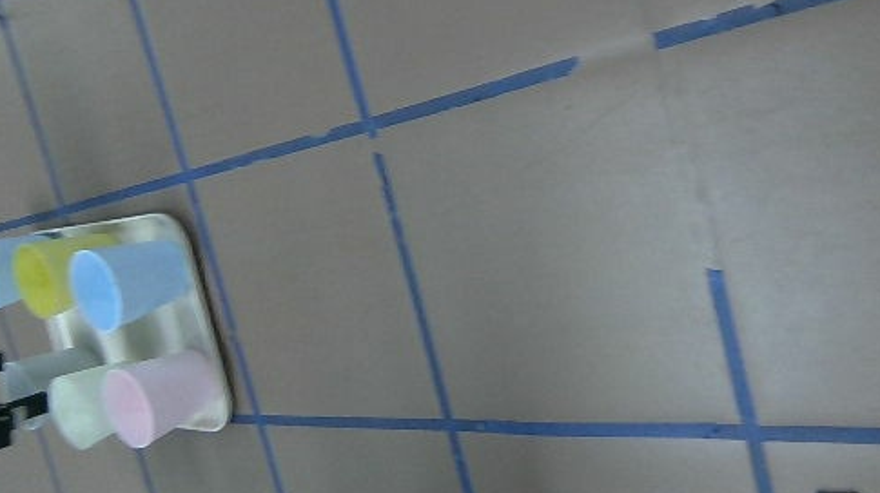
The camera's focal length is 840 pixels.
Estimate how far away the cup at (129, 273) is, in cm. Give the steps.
True size ≈ 6.7 cm
Edge pixels: (120, 244), (143, 315)
Size in the image = √((143 − 120)² + (315 − 244)²) = 75 px
Distance from the camera = focal length × true size / size in the image = 840 × 6.7 / 75 = 75.0 cm
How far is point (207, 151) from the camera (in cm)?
74.3
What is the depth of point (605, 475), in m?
0.574
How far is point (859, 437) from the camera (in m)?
0.466
